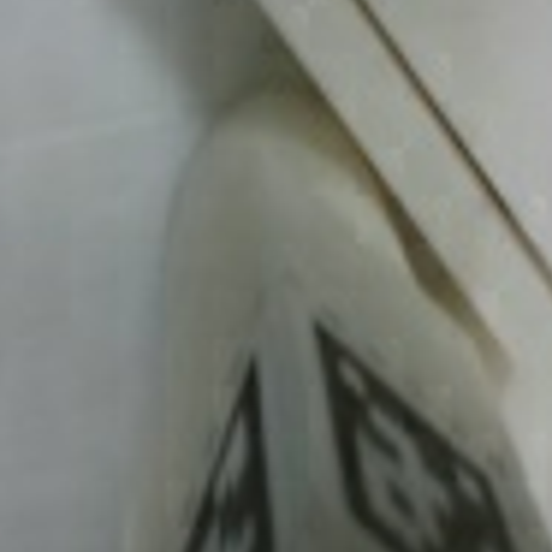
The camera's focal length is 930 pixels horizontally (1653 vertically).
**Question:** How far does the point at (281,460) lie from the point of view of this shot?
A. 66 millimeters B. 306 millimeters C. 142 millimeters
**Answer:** A

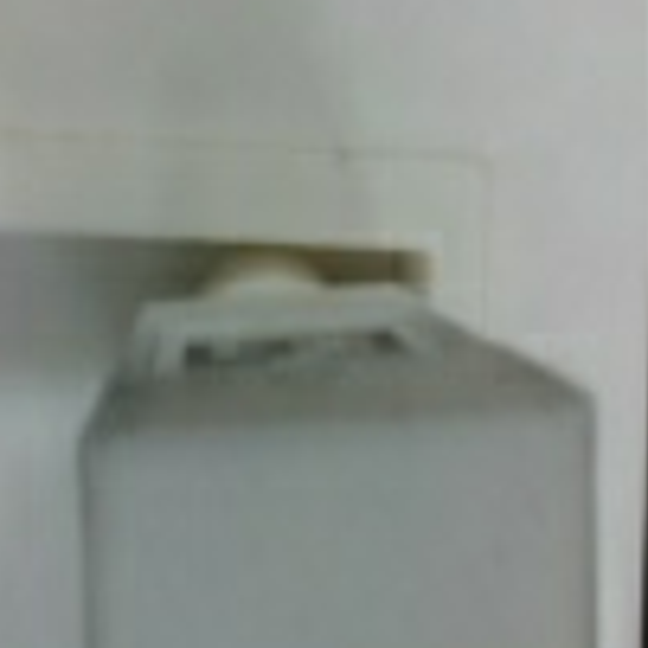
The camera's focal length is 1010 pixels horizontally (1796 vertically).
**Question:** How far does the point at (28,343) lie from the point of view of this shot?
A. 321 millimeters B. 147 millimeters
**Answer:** B

